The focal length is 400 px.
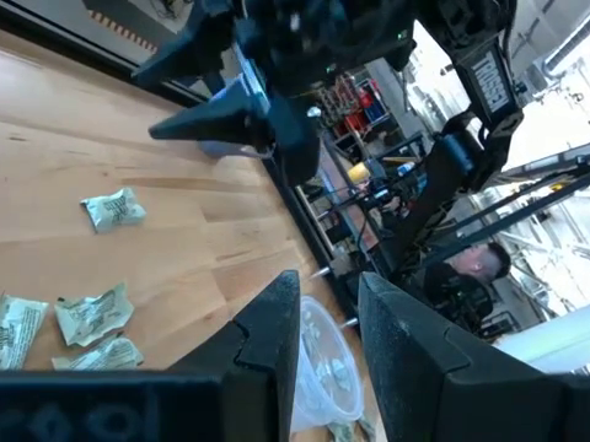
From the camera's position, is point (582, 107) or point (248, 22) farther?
point (582, 107)

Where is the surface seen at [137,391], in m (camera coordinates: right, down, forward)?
(-0.014, 0.015, 0.035)

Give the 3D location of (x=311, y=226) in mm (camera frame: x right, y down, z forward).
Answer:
(33, 11, 789)

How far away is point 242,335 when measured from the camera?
0.070 metres

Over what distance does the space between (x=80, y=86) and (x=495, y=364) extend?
0.416 m

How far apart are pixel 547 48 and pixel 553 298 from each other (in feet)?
8.127

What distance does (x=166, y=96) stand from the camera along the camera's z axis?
534 millimetres

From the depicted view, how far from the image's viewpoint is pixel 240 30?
0.273 meters

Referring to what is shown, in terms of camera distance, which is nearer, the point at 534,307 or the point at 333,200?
the point at 333,200

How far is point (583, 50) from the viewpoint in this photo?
311.3 cm

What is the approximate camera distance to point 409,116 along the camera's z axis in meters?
4.353

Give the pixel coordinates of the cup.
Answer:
[325, 367]

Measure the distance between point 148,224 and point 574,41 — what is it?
12.620 ft

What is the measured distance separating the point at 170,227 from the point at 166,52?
163mm

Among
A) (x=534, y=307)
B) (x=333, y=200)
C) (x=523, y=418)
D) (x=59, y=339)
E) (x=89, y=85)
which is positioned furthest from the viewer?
(x=534, y=307)

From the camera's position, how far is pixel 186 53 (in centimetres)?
29.4

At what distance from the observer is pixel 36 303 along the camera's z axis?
218mm

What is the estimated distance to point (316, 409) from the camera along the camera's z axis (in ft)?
0.952
